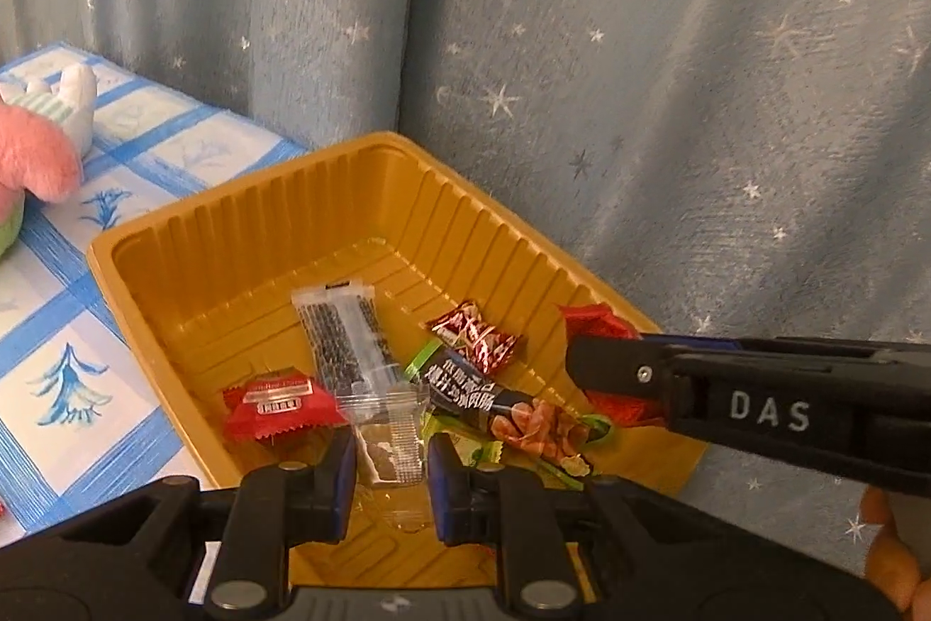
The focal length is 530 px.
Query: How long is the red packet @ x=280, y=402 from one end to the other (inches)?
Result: Looks like 1.7 in.
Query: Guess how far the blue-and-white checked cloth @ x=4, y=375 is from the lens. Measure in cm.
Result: That's 24.7 cm.
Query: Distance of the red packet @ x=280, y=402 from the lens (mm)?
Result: Approximately 219 mm.
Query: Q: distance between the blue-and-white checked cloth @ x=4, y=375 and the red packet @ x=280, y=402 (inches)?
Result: About 7.2 in.
